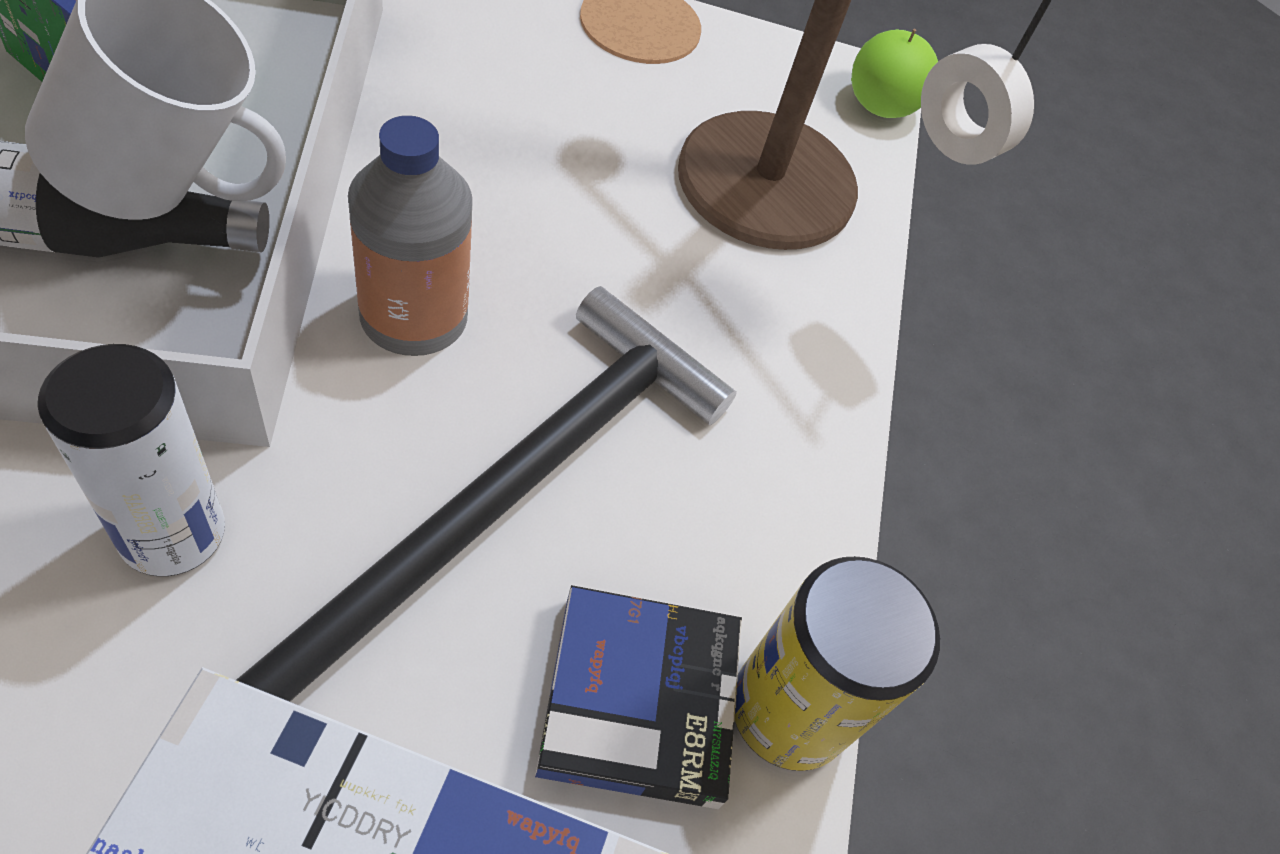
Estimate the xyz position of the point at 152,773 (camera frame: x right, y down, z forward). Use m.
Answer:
(-0.131, 0.093, 0.277)

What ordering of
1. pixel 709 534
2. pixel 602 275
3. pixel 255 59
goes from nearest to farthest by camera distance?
pixel 709 534, pixel 602 275, pixel 255 59

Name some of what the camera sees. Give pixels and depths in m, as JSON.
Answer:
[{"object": "mug", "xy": [134, 127], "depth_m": 0.511}, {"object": "can", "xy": [835, 662], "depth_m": 0.430}]

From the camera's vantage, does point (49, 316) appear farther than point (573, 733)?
Yes

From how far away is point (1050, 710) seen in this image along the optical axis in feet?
4.335

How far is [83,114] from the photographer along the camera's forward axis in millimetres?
511

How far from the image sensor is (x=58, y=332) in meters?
0.590

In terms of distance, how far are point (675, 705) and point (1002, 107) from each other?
0.358m

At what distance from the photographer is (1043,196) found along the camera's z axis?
187.4 centimetres

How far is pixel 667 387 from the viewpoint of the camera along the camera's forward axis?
629mm

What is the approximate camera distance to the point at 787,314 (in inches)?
27.36

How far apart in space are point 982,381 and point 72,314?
4.363 ft

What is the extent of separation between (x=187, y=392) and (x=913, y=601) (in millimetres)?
377

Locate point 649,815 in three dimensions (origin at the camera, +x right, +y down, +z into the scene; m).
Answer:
(0.005, 0.190, 0.503)

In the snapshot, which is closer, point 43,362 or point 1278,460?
point 43,362

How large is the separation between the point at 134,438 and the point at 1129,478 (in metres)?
1.475

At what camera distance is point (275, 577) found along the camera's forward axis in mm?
536

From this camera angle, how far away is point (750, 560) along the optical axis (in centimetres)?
58.8
